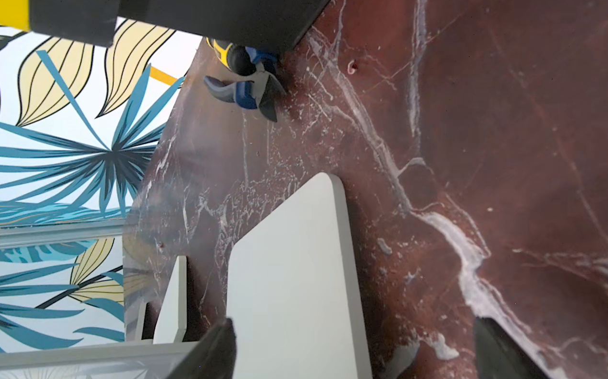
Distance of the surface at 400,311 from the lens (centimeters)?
Around 15.4 cm.
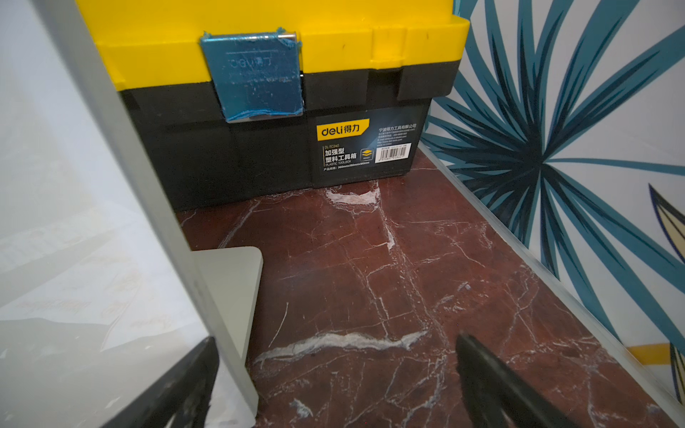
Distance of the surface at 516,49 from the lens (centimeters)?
Around 26.2 cm.
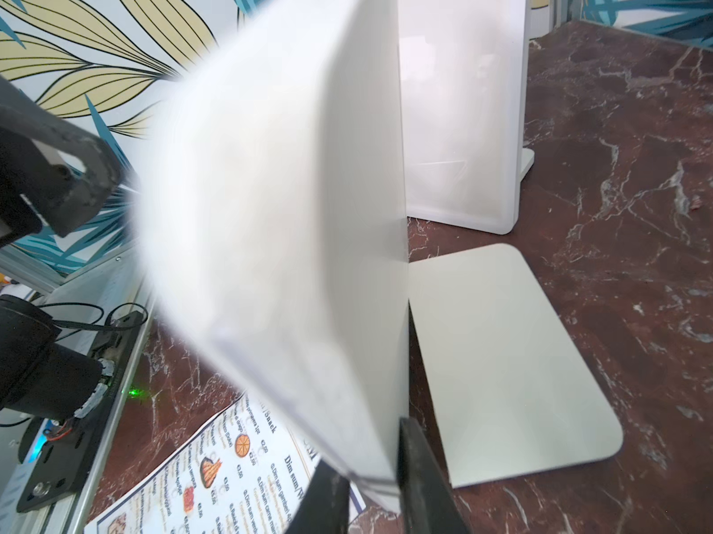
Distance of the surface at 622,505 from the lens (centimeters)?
Around 14.4 cm.
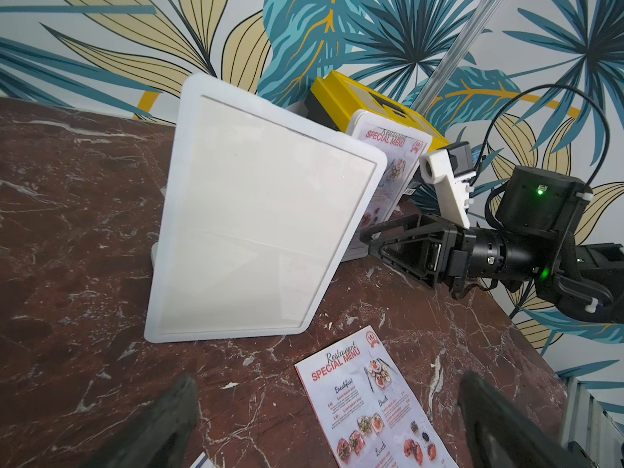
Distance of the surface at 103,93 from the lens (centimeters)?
Around 42.6 cm.
